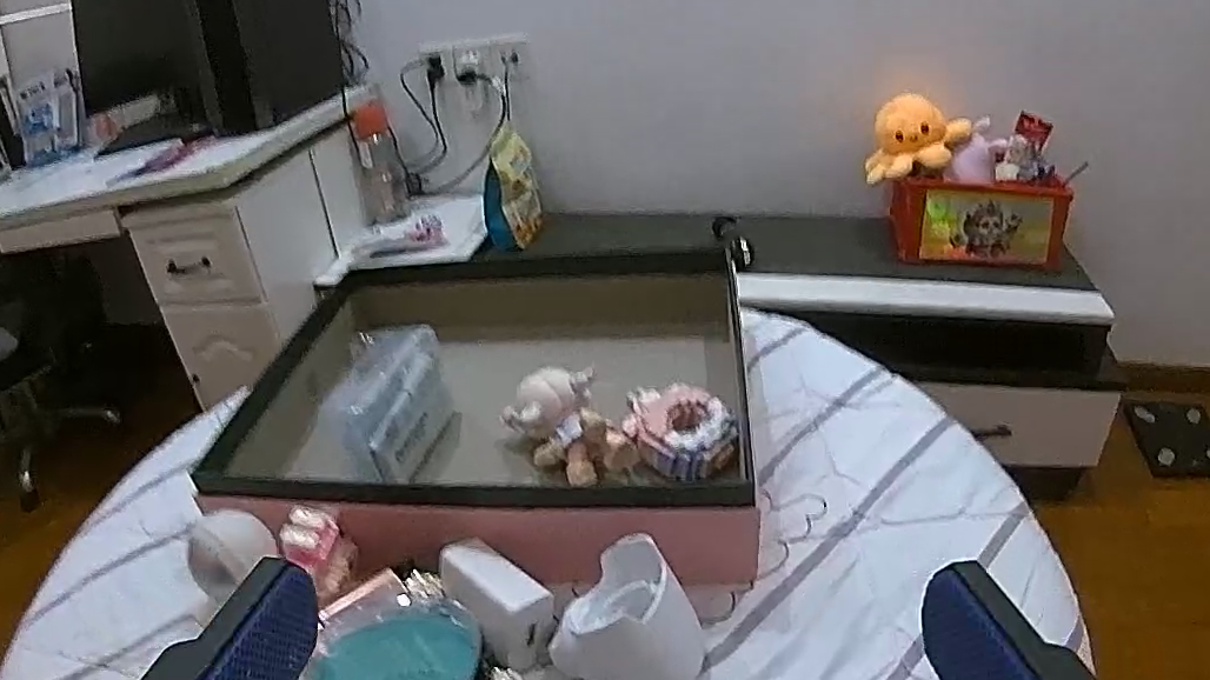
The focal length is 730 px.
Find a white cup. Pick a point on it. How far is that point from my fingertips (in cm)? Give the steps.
Where the fingertips would meet: at (621, 563), depth: about 12.9 cm
White cup: at (636, 622), depth: about 25.2 cm
Ahead = object depth - fingertip depth = 25.2 - 12.9 = 12.3 cm
Right of the fingertips: about 0.6 cm
Down from the fingertips: about 5.8 cm
Distance = sqrt(ahead^2 + right^2 + down^2) = sqrt(12.3^2 + 0.6^2 + 5.8^2) = 13.6 cm
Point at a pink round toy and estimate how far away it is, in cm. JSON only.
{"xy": [685, 428], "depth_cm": 39.0}
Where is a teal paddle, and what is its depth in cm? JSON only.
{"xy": [400, 675], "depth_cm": 26.2}
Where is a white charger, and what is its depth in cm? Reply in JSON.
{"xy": [497, 599], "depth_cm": 28.2}
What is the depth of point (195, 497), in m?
0.335
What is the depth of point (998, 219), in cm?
116.7
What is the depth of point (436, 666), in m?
0.268
